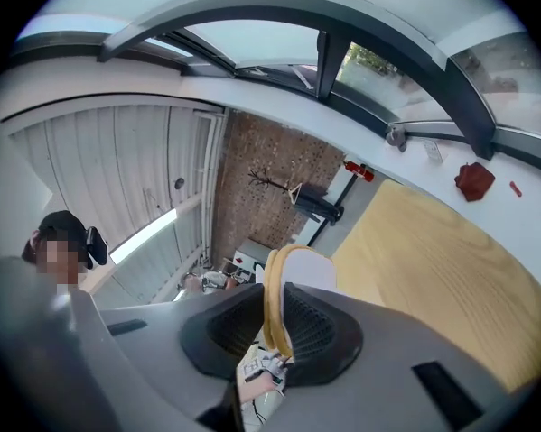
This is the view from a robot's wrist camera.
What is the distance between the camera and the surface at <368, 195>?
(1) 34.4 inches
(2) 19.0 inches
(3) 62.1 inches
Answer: (3)
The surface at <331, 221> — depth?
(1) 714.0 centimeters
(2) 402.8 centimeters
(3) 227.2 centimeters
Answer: (3)
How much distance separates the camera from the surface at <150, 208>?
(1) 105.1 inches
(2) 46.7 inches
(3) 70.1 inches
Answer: (3)
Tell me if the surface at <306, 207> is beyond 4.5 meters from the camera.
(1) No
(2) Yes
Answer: (1)
